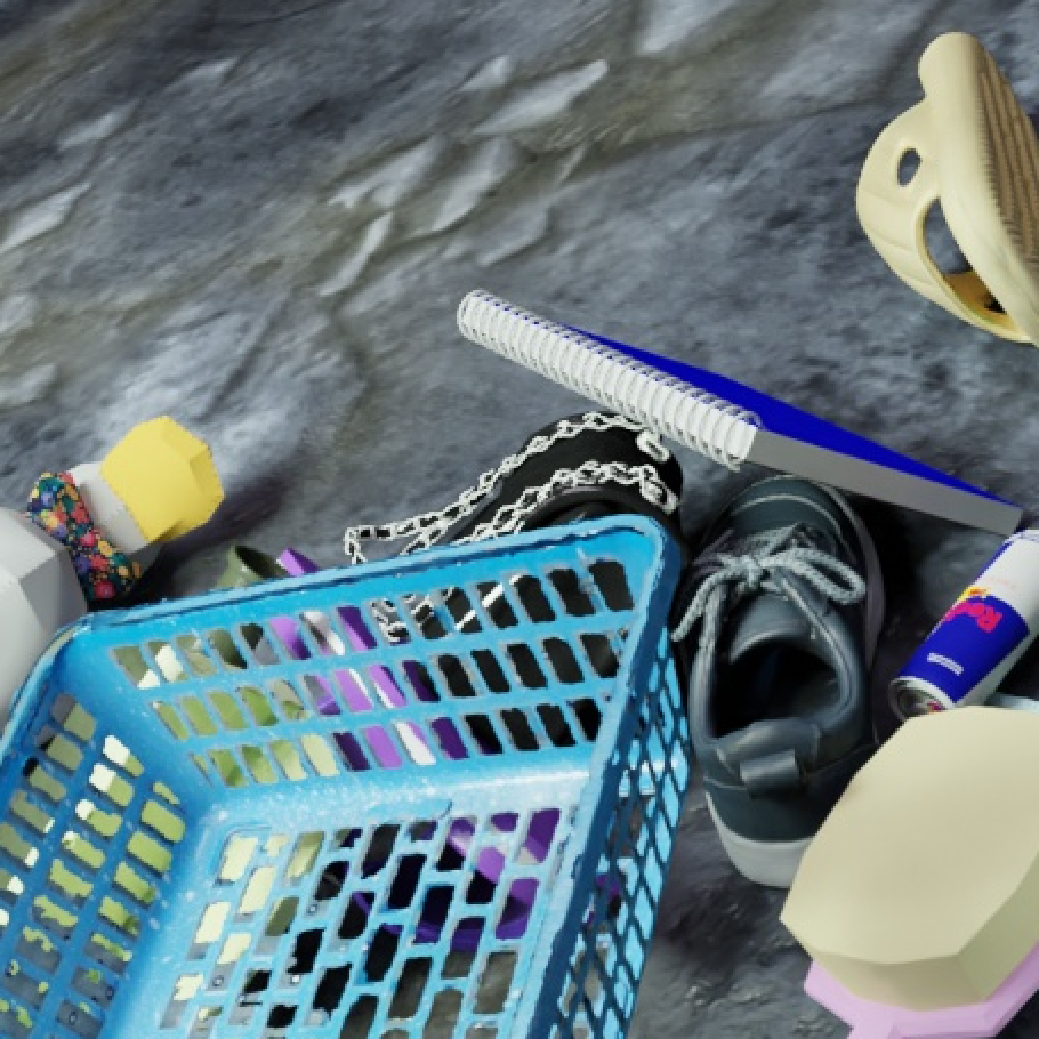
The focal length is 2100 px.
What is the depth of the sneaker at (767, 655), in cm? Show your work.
Edge pixels: (791, 477), (759, 885)
True size across the view ≈ 16.5 cm
Apparent size = sqrt((791 - 759)^2 + (885 - 477)^2) = 409 px
Distance = focal length * true size / apparent size = 2100 * 16.5 / 409 = 84.7 cm
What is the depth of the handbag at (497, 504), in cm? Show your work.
Edge pixels: (381, 620), (680, 465)
True size across the view ≈ 14.0 cm
Apparent size = sqrt((680 - 381)^2 + (620 - 465)^2) = 337 px
Distance = focal length * true size / apparent size = 2100 * 14.0 / 337 = 87.2 cm
